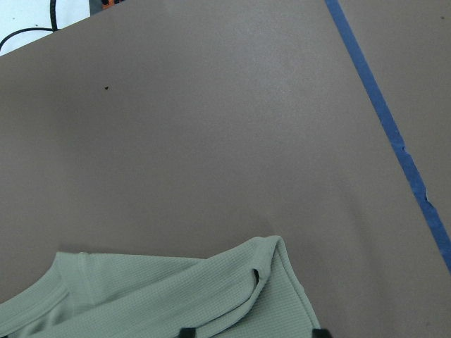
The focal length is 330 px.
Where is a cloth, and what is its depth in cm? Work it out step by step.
Position in the image: (243, 291)
Edge pixels: (30, 286), (301, 286)
Size in the image = 301 - 30 = 271 px
Actual size ≈ 22.7 cm
Distance = focal length × actual size / size in the image = 330 × 22.7 / 271 = 27.6 cm
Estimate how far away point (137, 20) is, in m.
0.310
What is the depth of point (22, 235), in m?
0.290
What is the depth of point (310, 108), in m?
0.272
